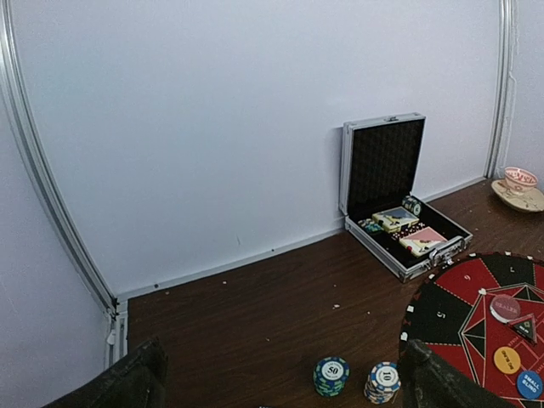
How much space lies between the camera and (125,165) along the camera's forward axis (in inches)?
16.97

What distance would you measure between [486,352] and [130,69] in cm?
69.8

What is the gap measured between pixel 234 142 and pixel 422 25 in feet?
1.66

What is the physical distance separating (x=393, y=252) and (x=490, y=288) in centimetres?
20.8

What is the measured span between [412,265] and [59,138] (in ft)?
2.14

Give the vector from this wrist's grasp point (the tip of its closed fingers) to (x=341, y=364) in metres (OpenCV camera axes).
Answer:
(0.074, 0.134, 0.221)

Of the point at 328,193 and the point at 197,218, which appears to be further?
the point at 328,193

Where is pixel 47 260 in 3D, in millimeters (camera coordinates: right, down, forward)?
(-360, 74, 338)

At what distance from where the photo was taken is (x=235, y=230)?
22.40 inches

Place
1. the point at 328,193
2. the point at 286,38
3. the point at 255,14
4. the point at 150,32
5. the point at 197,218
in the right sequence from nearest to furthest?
the point at 150,32 → the point at 255,14 → the point at 286,38 → the point at 197,218 → the point at 328,193

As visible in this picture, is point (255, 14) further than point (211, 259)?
No

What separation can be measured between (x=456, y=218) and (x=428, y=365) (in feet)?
2.21

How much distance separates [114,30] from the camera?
1.073 ft

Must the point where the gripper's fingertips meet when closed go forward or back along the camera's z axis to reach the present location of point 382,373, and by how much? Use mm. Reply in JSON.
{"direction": "forward", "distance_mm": 198}

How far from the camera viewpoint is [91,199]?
43.1cm

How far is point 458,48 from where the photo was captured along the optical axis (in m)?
0.56

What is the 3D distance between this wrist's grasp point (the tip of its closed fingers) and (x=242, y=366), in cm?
33.0

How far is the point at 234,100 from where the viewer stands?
0.45 metres

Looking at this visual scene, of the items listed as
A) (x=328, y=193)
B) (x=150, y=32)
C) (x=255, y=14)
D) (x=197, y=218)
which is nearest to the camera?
(x=150, y=32)

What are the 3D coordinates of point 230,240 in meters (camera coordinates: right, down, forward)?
(-0.100, 0.058, 0.575)

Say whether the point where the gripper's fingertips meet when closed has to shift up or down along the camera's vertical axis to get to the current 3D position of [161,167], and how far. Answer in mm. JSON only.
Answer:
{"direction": "up", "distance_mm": 129}

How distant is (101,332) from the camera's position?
44.1cm

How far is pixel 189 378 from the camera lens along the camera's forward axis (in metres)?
0.35

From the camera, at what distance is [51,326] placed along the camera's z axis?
28.3cm

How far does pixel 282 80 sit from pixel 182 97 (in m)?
0.17

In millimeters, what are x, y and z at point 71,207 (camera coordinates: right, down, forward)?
(-373, -8, 421)
